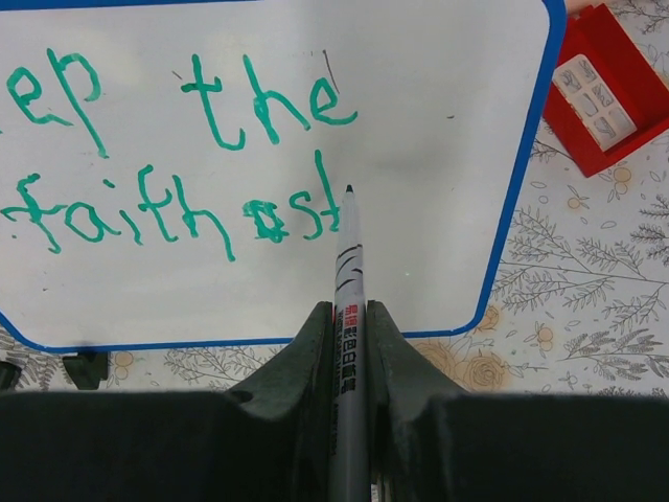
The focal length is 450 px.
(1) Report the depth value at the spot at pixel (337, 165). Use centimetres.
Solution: approximately 20.6 centimetres
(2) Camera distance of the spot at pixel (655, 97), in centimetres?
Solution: approximately 30.2 centimetres
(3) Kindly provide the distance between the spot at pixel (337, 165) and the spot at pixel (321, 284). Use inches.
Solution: approximately 3.2 inches
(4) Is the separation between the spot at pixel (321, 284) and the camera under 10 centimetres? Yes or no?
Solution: no
